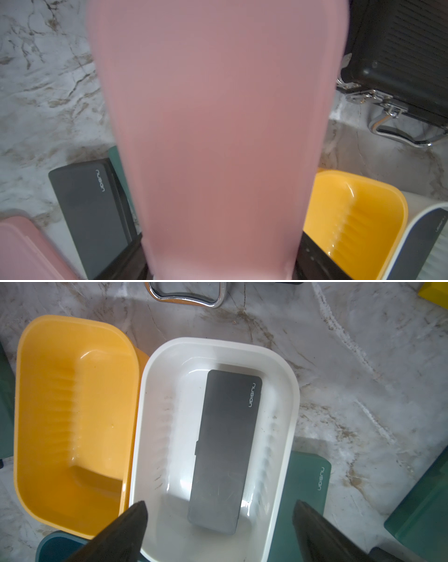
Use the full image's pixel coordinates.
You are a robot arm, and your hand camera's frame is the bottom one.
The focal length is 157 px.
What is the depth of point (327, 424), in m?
0.206
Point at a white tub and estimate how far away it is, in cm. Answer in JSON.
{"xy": [291, 378], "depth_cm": 14.5}
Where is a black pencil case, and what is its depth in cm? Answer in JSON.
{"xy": [223, 446], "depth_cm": 20.0}
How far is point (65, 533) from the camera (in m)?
0.202
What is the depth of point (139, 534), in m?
0.088
